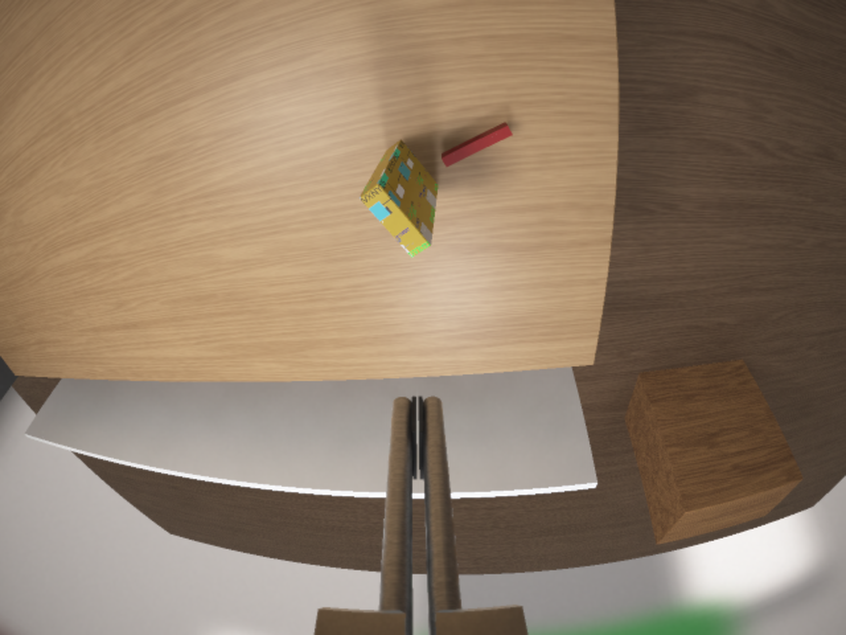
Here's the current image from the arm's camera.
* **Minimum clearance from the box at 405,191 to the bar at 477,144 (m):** 0.024
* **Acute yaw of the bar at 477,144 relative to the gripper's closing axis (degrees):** 31
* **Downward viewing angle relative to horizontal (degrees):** 51
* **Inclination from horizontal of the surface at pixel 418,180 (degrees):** 90
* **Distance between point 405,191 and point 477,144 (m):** 0.112
